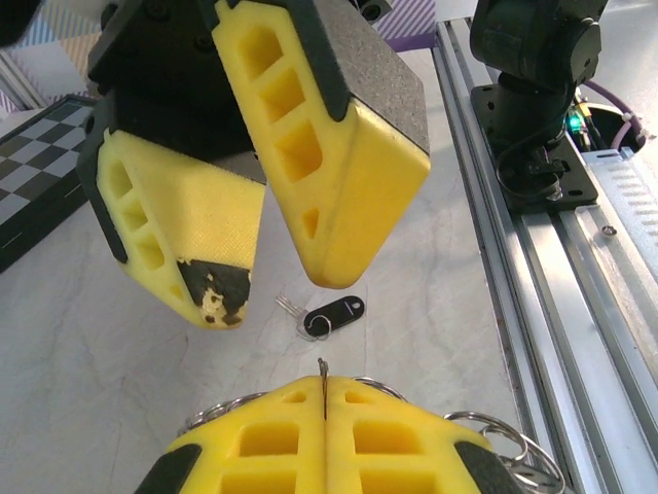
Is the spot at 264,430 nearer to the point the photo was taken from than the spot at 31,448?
yes
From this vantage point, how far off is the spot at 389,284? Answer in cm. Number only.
31.9
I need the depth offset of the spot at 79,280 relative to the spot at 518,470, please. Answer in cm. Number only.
16.9
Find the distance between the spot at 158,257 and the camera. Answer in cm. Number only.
11.7
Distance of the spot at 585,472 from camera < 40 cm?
yes
